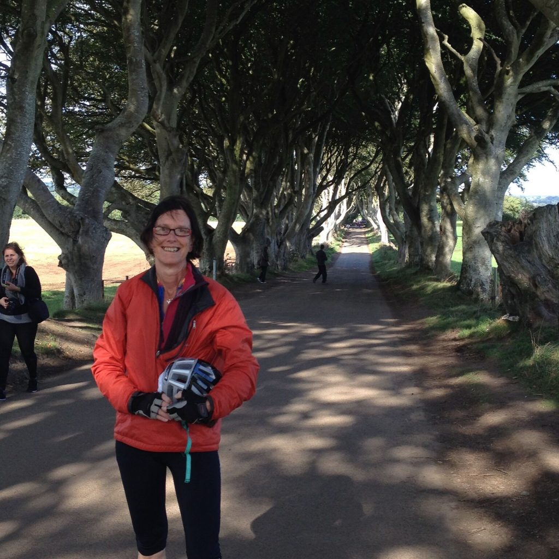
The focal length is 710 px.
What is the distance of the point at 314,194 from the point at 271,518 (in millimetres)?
31503

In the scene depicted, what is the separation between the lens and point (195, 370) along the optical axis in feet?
9.36

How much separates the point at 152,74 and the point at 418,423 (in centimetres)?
1154

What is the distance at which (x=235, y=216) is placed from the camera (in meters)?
24.8

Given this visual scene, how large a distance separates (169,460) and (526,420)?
4640mm

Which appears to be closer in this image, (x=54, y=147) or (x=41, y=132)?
(x=41, y=132)

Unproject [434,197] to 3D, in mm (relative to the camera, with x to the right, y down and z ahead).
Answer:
(5107, -2684, 23328)

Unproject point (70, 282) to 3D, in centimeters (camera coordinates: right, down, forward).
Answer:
(-485, 7, 1642)

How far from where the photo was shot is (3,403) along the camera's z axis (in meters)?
7.89

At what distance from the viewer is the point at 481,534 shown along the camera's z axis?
4.54 metres

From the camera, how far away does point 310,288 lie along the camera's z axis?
25703 millimetres

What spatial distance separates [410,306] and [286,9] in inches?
370

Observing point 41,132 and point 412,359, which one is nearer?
point 412,359

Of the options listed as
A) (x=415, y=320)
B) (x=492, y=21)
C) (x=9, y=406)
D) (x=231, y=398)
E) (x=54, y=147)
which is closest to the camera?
(x=231, y=398)

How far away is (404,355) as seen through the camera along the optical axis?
37.1ft

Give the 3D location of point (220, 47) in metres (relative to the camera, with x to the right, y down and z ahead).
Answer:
(-1.80, -7.06, 21.56)

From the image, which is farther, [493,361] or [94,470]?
[493,361]

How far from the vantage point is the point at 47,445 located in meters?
6.29

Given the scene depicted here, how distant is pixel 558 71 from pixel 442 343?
11588mm

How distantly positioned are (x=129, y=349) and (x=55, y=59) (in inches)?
647

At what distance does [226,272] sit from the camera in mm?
27469

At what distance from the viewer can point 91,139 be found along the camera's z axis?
81.5 ft

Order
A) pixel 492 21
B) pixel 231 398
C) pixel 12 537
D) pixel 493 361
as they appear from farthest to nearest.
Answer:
pixel 492 21
pixel 493 361
pixel 12 537
pixel 231 398
